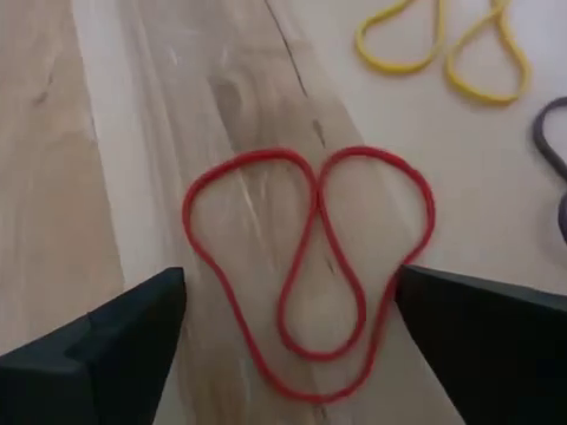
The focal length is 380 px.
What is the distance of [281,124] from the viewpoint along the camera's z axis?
0.423 ft

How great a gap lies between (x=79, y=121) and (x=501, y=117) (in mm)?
144

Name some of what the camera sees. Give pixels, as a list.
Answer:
- folded red band (311, 274)

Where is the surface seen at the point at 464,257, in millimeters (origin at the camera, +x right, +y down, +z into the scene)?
(52, 13, 114)

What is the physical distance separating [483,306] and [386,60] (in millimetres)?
98

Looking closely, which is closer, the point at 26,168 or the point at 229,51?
the point at 26,168

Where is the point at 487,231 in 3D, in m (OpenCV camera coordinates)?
(0.060, 0.006, 0.118)

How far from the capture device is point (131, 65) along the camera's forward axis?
13.5 cm

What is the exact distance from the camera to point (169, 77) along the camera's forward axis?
0.134m

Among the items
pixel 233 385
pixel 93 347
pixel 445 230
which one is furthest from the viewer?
pixel 445 230

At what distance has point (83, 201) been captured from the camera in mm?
113

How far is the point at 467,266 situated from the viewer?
4.47 inches

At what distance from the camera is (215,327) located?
0.332ft

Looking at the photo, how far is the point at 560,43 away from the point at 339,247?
121 millimetres

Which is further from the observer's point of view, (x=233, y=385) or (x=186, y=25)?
(x=186, y=25)

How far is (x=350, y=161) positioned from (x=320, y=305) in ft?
0.156

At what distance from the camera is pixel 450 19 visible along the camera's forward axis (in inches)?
6.06

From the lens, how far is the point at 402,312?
4.09 inches
